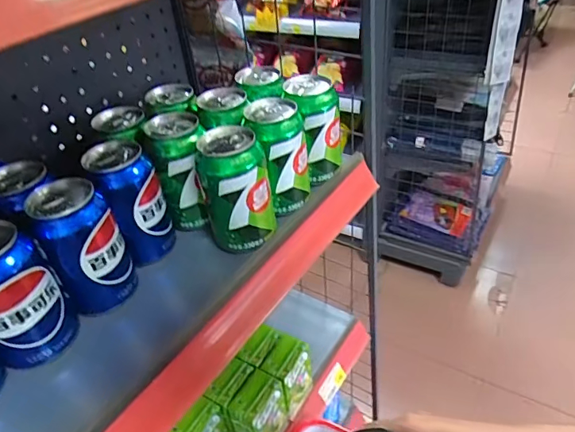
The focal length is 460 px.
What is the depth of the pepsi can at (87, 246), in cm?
39.6
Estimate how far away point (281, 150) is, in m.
0.448
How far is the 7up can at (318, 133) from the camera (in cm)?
51.8
